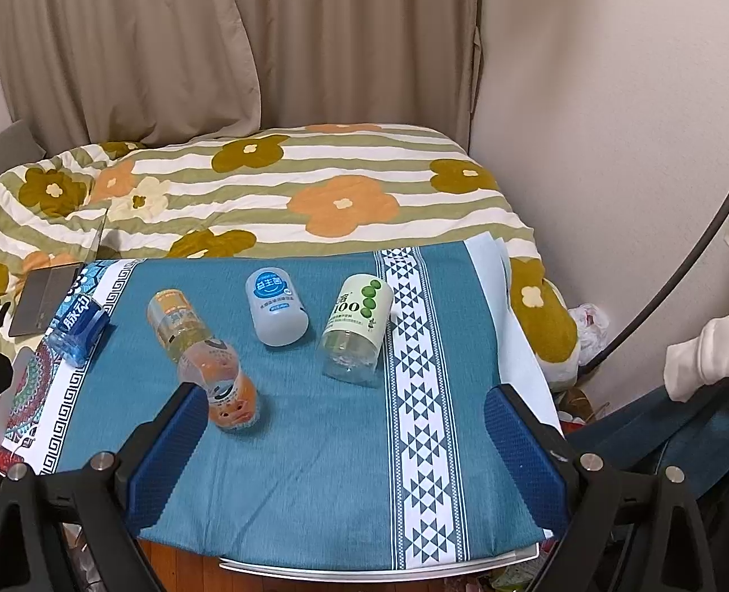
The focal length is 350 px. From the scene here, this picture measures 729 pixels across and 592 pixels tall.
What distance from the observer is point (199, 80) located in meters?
1.08

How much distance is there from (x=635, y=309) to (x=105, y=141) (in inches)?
81.59

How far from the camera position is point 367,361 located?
0.35 meters

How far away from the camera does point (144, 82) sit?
1.05m

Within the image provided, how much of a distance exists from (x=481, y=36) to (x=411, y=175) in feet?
2.45

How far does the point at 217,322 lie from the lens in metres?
0.41

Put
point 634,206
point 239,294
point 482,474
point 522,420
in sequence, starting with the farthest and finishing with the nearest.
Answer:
point 634,206 > point 239,294 > point 482,474 > point 522,420

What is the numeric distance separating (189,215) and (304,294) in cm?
65.2

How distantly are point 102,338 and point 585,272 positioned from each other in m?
1.05

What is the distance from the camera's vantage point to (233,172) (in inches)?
39.84

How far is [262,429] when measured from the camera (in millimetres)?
325

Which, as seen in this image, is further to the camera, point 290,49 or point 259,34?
point 290,49

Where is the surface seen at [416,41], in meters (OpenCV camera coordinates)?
(0.234, -1.052, 1.148)

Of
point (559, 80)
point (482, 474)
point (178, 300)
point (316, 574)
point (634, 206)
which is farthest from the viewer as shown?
point (559, 80)

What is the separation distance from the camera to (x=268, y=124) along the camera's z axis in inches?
52.70

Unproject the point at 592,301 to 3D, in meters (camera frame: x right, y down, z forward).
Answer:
(0.603, 0.017, 0.771)

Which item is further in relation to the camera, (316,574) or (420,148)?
(420,148)

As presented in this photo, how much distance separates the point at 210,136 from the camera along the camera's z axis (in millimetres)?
1223

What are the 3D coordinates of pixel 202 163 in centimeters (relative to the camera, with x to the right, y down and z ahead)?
(-55.5, -45.9, 104.7)

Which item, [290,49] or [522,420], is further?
[290,49]

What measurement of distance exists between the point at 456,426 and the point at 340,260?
283 mm

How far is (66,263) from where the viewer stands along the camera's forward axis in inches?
30.24

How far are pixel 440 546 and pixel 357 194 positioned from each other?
0.85 metres
